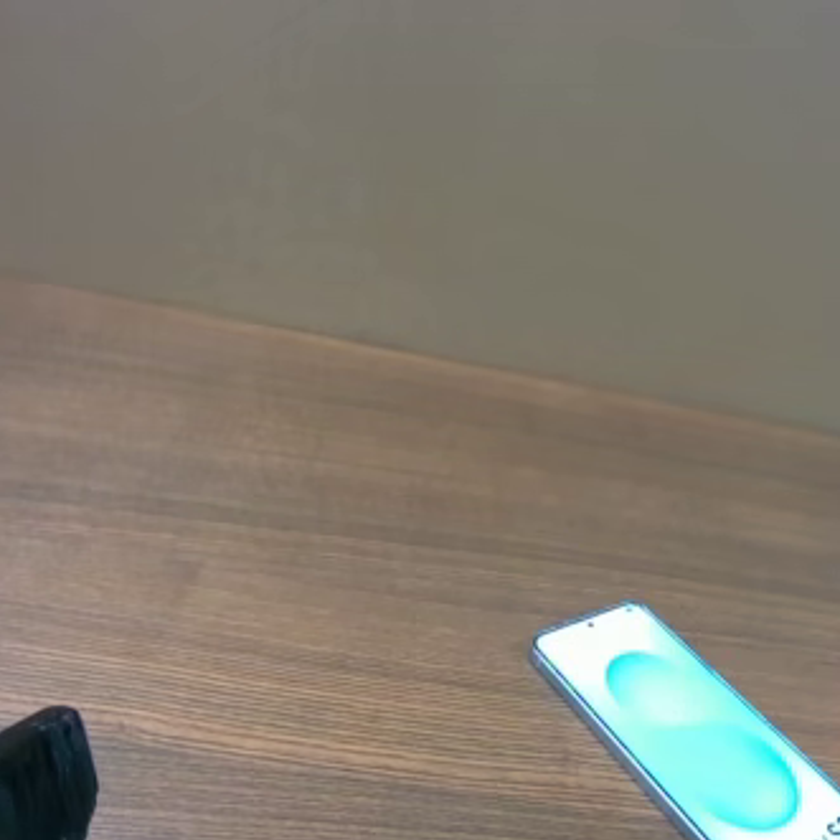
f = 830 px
Only counting the approach direction, the phone at pixel 754,803 is forward of the fingertip plane by 152 millimeters.
The left/right gap between the gripper fingers and the phone at pixel 754,803 measures 98 millimeters to the right.
